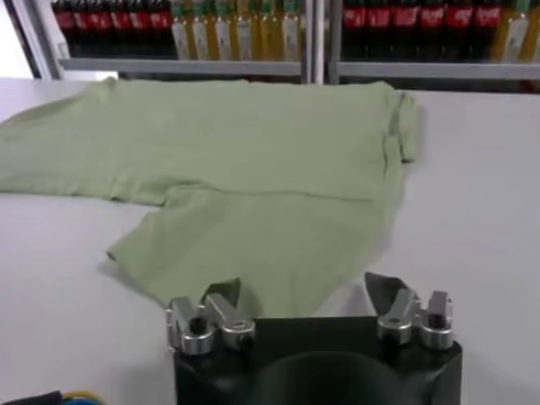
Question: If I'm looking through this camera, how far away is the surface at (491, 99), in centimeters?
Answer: 51.6 centimeters.

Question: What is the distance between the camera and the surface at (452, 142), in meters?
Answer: 0.403 meters.

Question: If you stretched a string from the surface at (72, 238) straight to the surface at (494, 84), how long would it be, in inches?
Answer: 51.2 inches.

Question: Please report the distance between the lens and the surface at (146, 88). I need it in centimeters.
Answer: 62.5 centimeters.

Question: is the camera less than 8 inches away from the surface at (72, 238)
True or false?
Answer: False.

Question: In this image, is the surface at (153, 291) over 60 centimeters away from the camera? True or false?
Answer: False.

